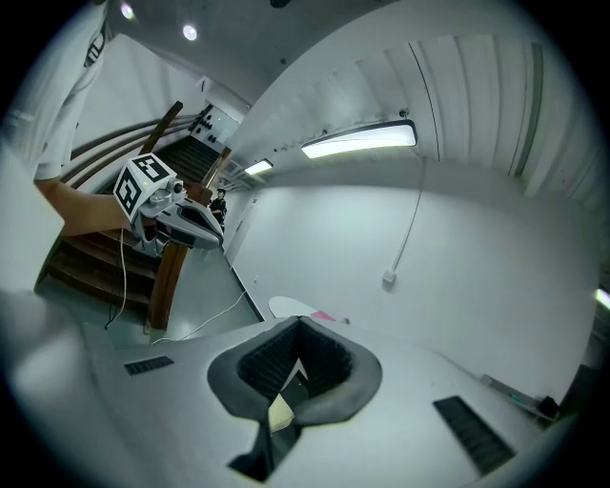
> What's the distance from my viewpoint to the point at column 349, row 160? Report lengths in feet. Return JSON.
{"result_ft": 5.8}
> Is the point at column 301, row 254 nearer the camera than the point at column 257, row 150 is? Return JSON.
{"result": true}
> Check which of the point at column 374, row 176 and the point at column 264, row 221 is farther from the camera. Return JSON.
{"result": "point at column 264, row 221"}
> What is the distance between the camera and the point at column 192, row 189? Report lengths in feet. Return JSON.
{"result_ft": 2.6}
> How far is the point at column 257, row 150 from the point at column 264, row 221? Report lengths in feet. Return JSON.
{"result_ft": 4.7}
> What depth does the camera see the point at column 241, row 246 at? Report lengths in feet. Return JSON.
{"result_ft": 10.2}
